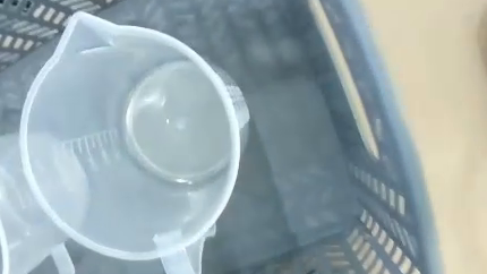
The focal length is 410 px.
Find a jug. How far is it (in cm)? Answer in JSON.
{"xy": [151, 120], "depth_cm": 27.2}
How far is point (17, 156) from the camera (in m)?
0.226
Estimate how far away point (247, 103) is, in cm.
25.7
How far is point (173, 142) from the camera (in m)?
0.272
